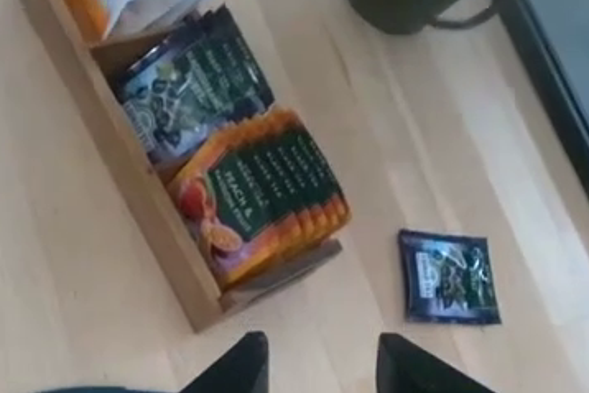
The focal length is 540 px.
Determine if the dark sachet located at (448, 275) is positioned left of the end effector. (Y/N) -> N
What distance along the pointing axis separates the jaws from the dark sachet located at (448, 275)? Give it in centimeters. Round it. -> That'd be 26cm.
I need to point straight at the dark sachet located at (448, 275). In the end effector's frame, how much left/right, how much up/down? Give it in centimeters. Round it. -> You'd move 11cm right and 8cm down.
